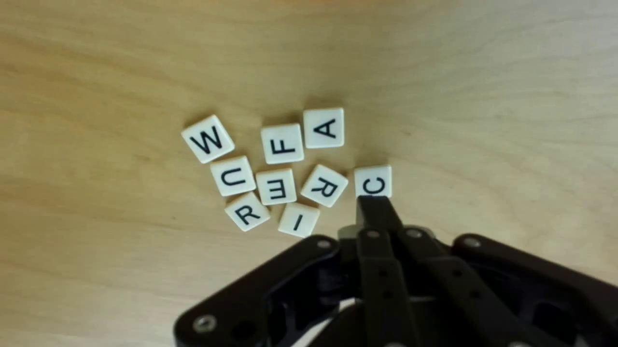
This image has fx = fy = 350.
1. How much jaw opening does the letter tile require?
approx. 0.7 inches
2. Report the point-to-point distance between the bench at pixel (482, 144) and the letter tile at pixel (275, 187).
approx. 4.2 inches
